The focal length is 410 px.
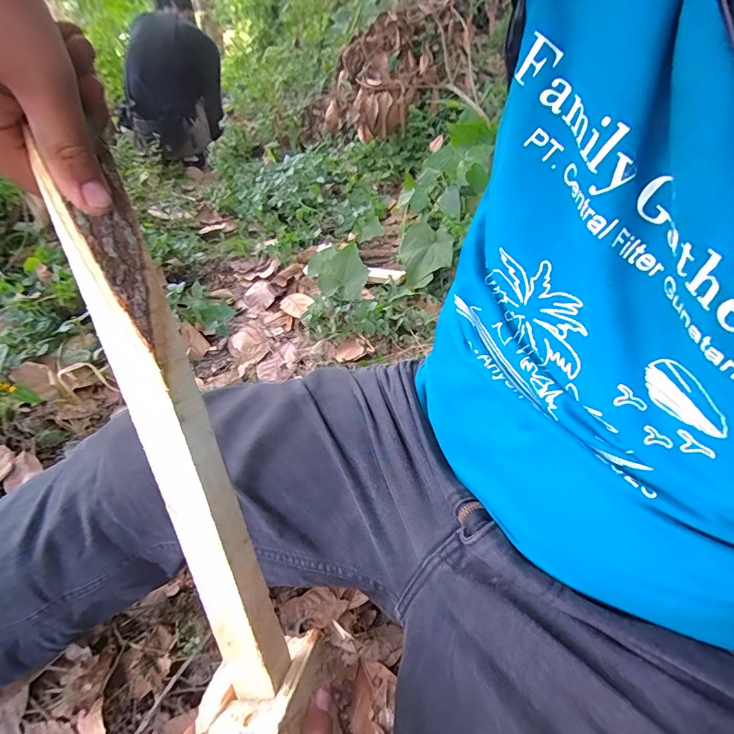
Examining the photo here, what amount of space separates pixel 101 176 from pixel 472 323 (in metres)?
0.235

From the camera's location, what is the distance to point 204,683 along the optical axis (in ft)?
1.485

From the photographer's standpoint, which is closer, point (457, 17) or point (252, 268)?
point (252, 268)

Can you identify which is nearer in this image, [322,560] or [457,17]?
[322,560]

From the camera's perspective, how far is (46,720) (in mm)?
416

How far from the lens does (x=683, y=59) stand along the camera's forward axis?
147 mm

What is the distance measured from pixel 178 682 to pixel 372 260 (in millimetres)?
992

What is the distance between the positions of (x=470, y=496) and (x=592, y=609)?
0.305ft

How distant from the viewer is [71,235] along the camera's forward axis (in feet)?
0.726

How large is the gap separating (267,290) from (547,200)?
37.52 inches

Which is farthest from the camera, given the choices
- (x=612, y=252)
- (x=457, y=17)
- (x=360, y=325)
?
(x=457, y=17)

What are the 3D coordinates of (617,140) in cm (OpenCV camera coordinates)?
(10.1, -9.1, 16.7)

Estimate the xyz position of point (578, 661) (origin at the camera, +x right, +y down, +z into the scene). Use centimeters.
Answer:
(12.6, 17.6, 24.7)

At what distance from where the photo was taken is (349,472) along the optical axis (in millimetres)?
378

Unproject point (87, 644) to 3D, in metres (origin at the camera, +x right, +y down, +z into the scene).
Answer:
(-0.315, 0.312, 0.467)

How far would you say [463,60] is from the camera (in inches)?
70.64

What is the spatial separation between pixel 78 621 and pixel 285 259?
3.129 ft

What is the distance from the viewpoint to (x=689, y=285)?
160 millimetres

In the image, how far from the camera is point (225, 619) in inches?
10.28

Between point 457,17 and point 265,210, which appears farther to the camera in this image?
point 457,17

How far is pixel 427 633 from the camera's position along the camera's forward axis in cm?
30.3

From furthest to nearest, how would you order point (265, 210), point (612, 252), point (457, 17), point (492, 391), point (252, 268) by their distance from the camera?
point (457, 17) → point (265, 210) → point (252, 268) → point (492, 391) → point (612, 252)

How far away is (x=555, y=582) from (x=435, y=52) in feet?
6.866
